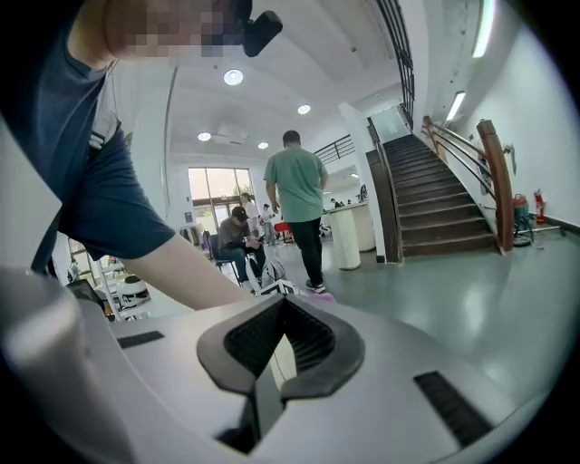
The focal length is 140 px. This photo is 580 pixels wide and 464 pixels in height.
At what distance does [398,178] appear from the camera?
7.427 ft

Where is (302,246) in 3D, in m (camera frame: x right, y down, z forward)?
(0.142, 0.168, 1.338)

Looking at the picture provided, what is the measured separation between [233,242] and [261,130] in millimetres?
5976

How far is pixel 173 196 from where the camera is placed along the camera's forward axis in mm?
4659

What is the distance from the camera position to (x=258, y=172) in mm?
7630

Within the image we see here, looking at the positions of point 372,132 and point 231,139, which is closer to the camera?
point 372,132

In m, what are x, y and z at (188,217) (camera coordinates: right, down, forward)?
(-4.199, -0.509, 5.071)

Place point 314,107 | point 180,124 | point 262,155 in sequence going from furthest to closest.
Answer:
point 262,155
point 314,107
point 180,124

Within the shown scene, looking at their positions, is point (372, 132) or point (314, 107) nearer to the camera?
point (372, 132)

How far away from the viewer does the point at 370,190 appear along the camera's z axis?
1.377m

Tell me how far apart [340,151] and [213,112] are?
5.200 metres

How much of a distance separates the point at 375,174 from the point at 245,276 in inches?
76.14

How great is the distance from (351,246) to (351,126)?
1.448 m

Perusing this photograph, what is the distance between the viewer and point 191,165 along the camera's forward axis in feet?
17.505

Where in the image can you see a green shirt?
[294, 191]

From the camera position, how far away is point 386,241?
135.9 cm

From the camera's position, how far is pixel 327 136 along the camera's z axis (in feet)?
17.272

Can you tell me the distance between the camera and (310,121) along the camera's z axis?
5324mm
